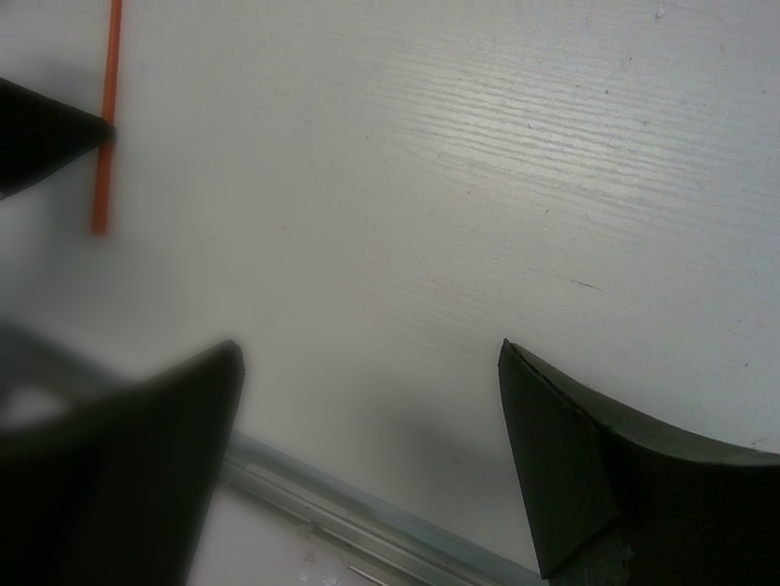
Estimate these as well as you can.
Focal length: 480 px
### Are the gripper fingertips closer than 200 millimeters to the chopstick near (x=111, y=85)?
Nope

